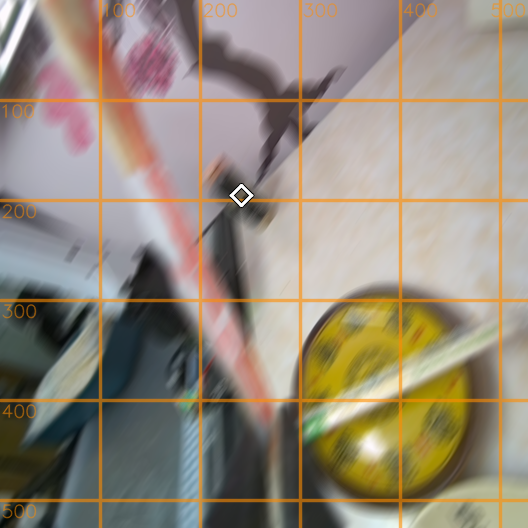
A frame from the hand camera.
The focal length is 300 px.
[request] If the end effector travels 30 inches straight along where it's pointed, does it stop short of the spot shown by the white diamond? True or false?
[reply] False.
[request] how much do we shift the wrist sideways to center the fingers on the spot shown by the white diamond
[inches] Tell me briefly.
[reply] Something like 2 inches to the left.
